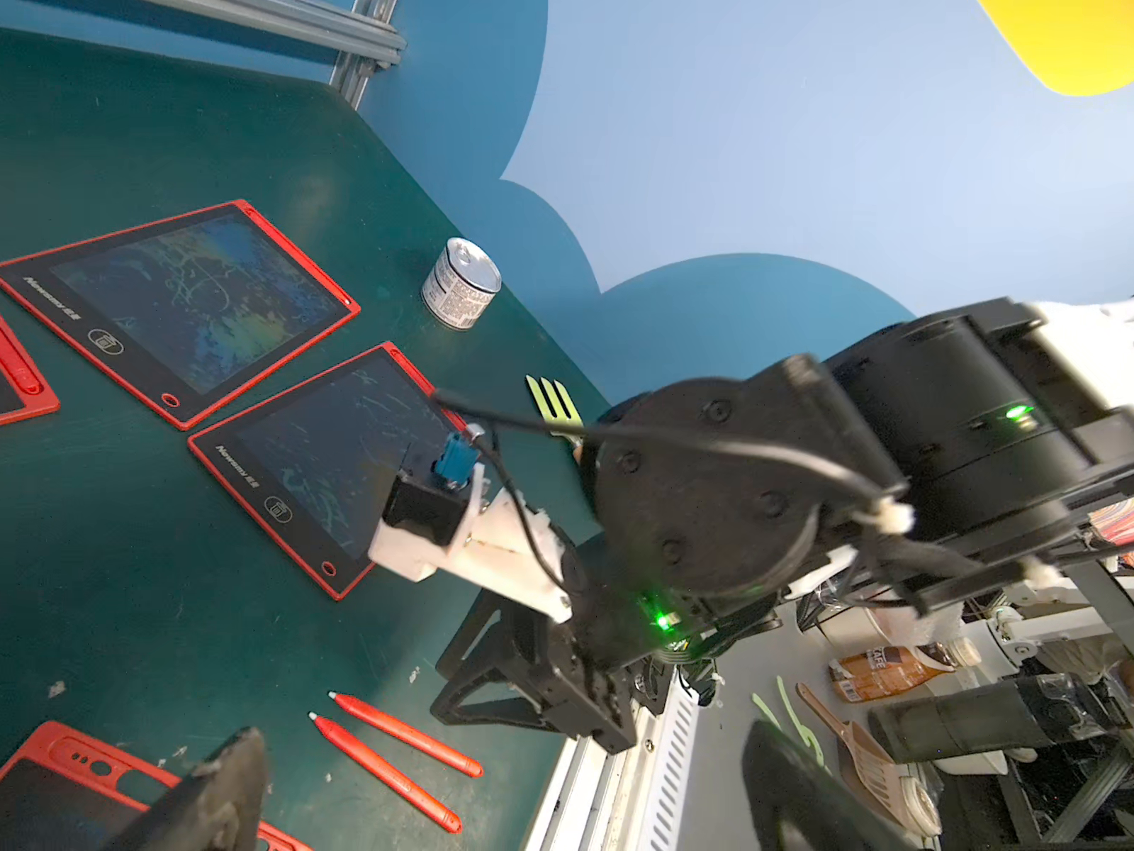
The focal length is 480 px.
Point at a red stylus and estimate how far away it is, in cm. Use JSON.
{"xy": [351, 704], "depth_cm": 29.5}
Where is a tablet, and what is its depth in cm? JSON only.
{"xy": [191, 303], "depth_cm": 36.2}
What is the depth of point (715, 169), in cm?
56.0
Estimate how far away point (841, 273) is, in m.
0.56
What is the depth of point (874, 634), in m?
0.69
